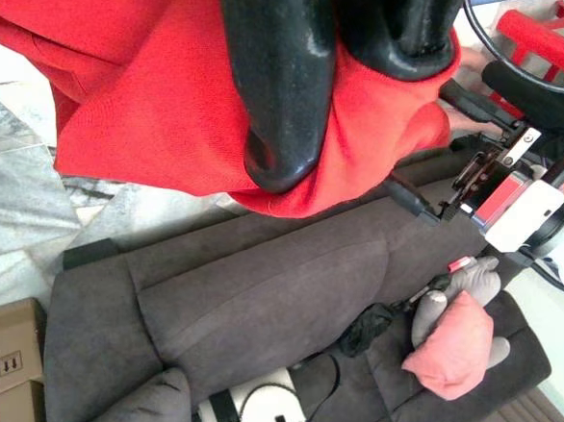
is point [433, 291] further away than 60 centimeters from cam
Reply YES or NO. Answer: YES
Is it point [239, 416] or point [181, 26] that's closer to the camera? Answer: point [181, 26]
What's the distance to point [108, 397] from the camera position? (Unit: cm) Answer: roughly 79 centimeters
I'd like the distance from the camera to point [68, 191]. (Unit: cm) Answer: roughly 90 centimeters
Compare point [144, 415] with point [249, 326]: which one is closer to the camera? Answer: point [144, 415]
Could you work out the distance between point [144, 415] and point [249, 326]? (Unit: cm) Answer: roughly 29 centimeters
